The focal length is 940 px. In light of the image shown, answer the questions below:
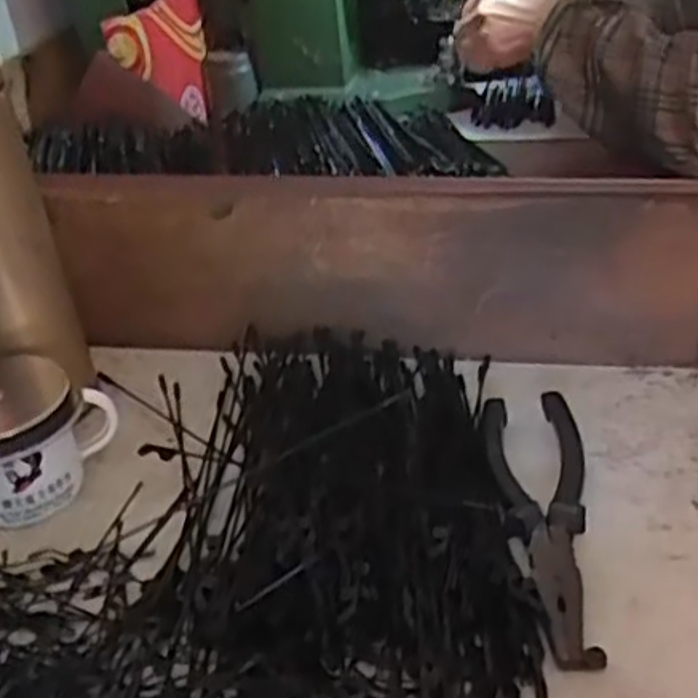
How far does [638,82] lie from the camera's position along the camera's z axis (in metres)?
0.79

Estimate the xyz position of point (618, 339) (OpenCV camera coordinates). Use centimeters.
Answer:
(16.7, -0.6, 57.2)

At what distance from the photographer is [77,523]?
0.51m

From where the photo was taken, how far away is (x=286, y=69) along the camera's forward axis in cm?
101.0

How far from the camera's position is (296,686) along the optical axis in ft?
1.29

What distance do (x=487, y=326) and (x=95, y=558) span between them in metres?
0.27

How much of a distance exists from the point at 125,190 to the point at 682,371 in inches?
14.18

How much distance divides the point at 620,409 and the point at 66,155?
1.600ft

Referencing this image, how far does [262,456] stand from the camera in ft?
1.68

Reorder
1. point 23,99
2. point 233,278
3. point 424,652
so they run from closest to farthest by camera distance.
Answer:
point 424,652 → point 233,278 → point 23,99

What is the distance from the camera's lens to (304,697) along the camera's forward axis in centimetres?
38.7

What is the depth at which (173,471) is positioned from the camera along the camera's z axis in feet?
1.71

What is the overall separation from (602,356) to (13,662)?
372 millimetres

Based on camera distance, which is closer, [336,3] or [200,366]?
[200,366]

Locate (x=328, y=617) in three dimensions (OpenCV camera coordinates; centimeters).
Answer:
(-0.9, 11.9, 41.2)

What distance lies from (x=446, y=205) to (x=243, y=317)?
151 mm

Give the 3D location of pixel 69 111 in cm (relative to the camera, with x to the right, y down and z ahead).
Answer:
(-25.7, -21.9, 91.6)

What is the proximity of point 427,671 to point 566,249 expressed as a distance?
269 millimetres

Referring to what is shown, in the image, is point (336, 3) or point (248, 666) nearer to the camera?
point (248, 666)

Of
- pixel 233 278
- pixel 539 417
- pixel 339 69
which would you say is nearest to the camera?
pixel 539 417

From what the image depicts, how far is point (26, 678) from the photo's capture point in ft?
1.29

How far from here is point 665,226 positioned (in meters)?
0.54
